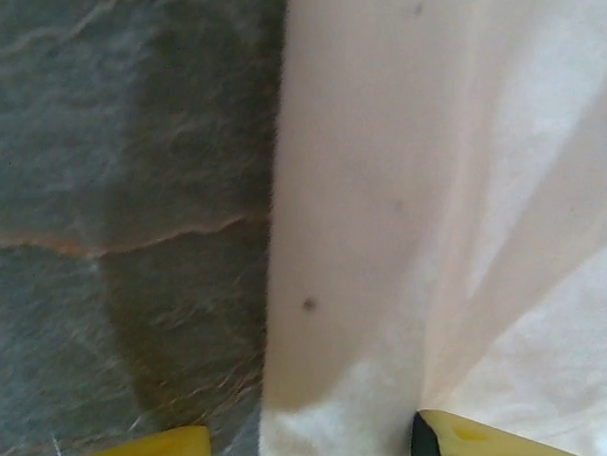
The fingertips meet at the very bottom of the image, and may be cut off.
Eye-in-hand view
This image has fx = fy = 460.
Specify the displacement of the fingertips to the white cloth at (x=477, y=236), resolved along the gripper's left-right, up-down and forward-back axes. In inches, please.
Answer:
right by 1.3 in, then up by 1.5 in, then forward by 0.7 in
